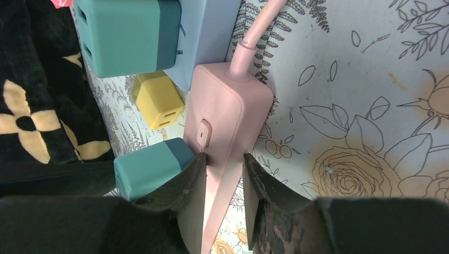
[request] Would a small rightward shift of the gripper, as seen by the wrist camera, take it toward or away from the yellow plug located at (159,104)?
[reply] away from
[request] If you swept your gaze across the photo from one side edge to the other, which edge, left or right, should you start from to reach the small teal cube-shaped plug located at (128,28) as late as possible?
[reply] right
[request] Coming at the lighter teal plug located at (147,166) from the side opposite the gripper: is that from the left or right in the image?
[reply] left
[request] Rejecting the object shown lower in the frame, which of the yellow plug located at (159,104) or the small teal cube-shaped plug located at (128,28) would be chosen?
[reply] the small teal cube-shaped plug
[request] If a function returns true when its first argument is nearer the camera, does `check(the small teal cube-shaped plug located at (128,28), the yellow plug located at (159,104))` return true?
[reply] yes
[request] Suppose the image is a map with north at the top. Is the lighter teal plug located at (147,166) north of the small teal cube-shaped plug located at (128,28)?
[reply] no
